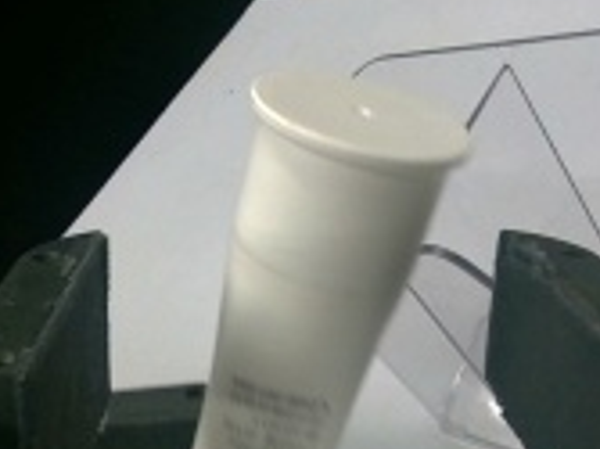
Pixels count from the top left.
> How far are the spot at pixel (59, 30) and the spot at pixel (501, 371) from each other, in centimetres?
They're about 107.9 cm apart.
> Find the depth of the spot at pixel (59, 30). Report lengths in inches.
Roughly 42.4 in.
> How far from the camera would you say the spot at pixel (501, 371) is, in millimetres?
I'd estimate 103 mm.
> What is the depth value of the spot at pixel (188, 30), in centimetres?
Roughly 121.3 cm from the viewpoint.
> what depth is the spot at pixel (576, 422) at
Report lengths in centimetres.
I'd estimate 8.4 cm.
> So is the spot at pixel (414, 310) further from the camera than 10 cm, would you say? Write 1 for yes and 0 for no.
1
